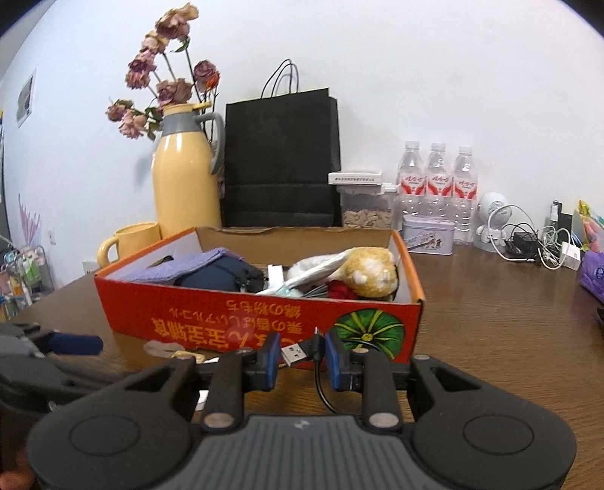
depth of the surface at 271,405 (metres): 0.19
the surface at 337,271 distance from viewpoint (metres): 0.30
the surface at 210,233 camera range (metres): 0.45
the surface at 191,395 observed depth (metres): 0.08
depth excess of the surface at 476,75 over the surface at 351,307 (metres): 0.25
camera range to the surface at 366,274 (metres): 0.27
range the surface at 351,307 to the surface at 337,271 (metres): 0.11
